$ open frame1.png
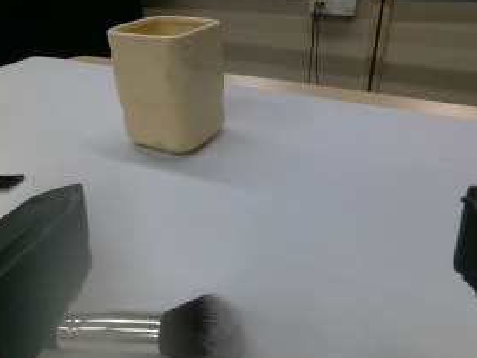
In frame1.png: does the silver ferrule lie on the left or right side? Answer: left
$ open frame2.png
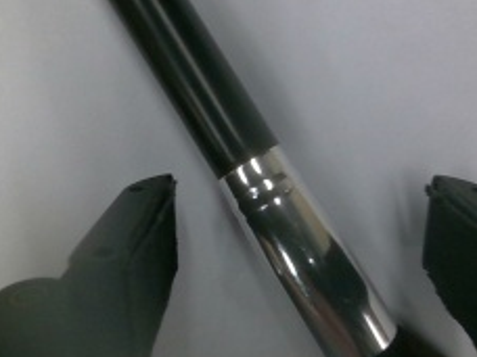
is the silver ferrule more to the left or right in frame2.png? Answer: right
